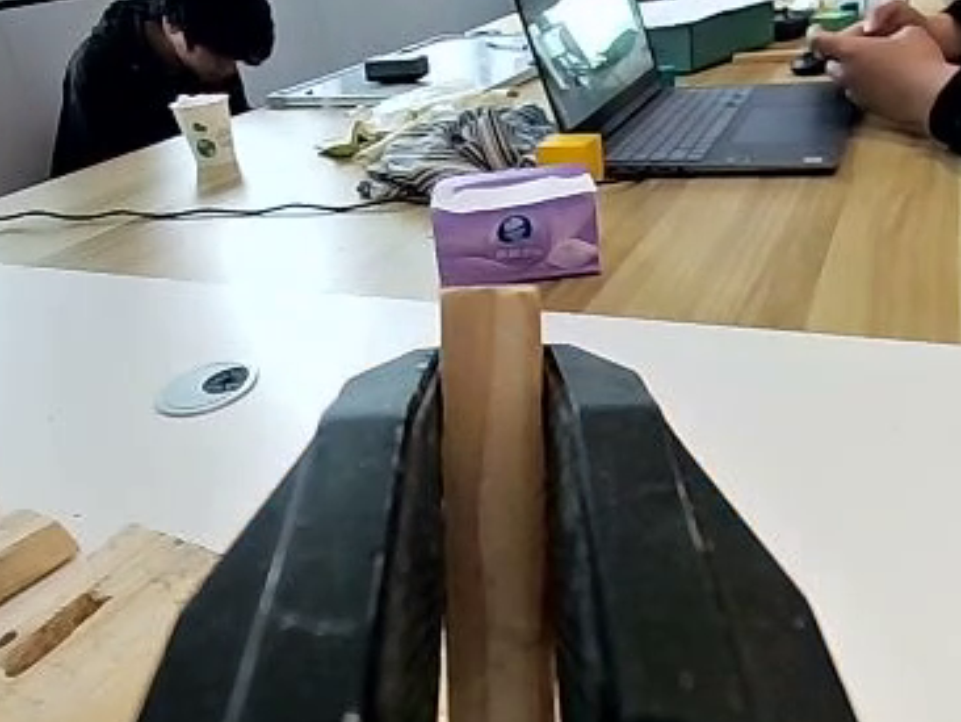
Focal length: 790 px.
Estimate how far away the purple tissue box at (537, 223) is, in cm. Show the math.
Real size: about 11.5 cm
Edges: (437, 235), (596, 217)
Size in the image = sqrt((596 - 437)^2 + (235 - 217)^2) = 160 px
Depth = focal length * real size / size in the image = 790 * 11.5 / 160 = 56.8 cm
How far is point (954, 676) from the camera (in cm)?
24.2
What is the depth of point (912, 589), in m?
0.274
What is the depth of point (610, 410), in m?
0.082
